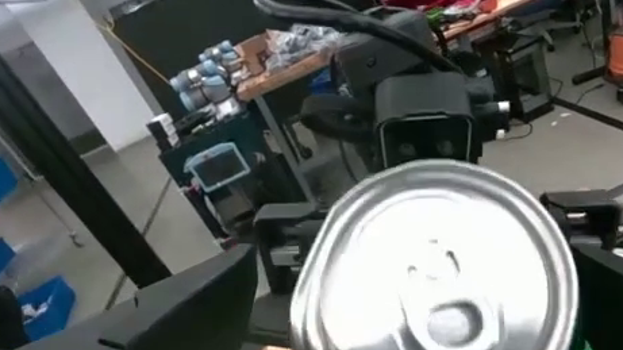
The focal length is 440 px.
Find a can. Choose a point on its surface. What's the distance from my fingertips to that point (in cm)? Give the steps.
Where the fingertips would meet: at (407, 260), depth ≈ 10.9 cm
Can: at (437, 343), depth ≈ 8.1 cm
Ahead = object depth − fingertip depth = 8.1 − 10.9 = -2.8 cm
Right of the fingertips ≈ 0.3 cm
Down from the fingertips ≈ 1.1 cm
Distance = √(ahead² + right² + down²) = √((-2.8)² + 0.3² + 1.1²) = 3.0 cm
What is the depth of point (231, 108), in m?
2.555
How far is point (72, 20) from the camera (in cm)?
467.3
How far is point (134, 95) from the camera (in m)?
5.053
